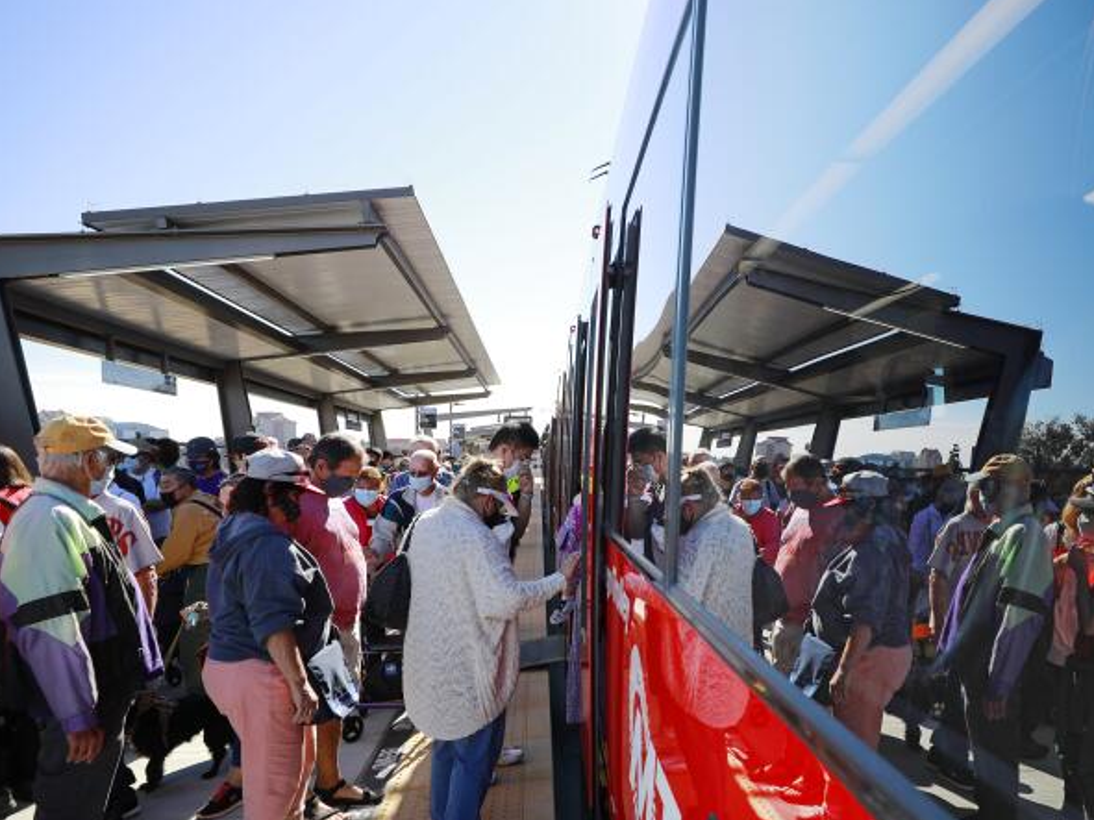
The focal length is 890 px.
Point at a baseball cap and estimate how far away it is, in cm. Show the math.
Pixel: (80, 437)
Edge pixels: (37, 434), (137, 448)
Apparent span = √((137 − 37)² + (448 − 434)²) = 101 px
Actual span ≈ 29.3 cm
Depth = focal length × actual span ÷ apparent span = 890 × 29.3 ÷ 101 = 258.2 cm
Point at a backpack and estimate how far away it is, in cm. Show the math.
Pixel: (391, 591)
Edge pixels: (382, 626), (411, 521)
Apparent span = √((411 − 382)² + (626 − 521)²) = 109 px
Actual span ≈ 35.5 cm
Depth = focal length × actual span ÷ apparent span = 890 × 35.5 ÷ 109 = 289.9 cm
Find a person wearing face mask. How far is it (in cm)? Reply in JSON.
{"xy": [71, 678], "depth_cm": 246.2}
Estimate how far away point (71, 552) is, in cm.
247.2
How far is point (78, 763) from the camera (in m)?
2.579
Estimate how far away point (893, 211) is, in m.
1.131
